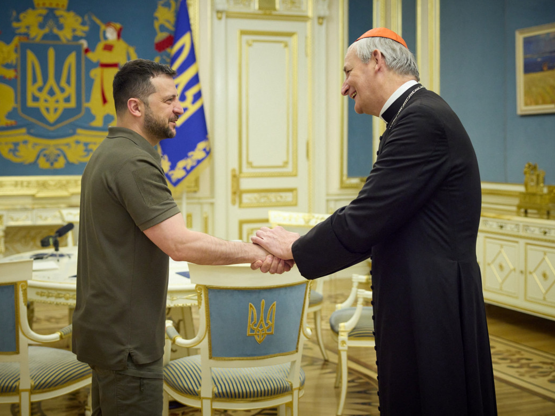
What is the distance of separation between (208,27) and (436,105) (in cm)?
505

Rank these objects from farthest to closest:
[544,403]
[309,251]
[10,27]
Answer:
[10,27], [544,403], [309,251]

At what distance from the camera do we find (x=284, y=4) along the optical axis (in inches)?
252

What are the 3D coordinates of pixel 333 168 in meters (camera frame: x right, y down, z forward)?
(0.67, -0.48, 6.75)

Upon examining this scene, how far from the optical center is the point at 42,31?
18.5 feet

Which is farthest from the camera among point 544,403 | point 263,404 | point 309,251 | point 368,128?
point 368,128

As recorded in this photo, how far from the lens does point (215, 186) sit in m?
6.29

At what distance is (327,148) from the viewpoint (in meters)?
6.75

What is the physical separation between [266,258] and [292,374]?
0.63 m

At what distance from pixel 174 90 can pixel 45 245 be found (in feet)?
7.36

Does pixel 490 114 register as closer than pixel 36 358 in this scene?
No

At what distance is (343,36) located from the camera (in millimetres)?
6593

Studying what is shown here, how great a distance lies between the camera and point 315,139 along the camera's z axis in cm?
666

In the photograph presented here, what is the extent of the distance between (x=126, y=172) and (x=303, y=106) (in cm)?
519

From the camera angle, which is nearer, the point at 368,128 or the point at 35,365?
the point at 35,365

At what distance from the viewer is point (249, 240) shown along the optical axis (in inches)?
240

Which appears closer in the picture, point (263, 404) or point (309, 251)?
point (309, 251)

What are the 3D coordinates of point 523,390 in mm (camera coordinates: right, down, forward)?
(1466, 1085, 3384)

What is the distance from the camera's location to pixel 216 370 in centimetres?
236

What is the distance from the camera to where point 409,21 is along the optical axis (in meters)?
6.60

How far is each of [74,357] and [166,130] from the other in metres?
1.35

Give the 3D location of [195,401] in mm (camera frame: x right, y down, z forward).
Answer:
(-334, 783, 2278)

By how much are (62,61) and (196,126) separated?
1542mm
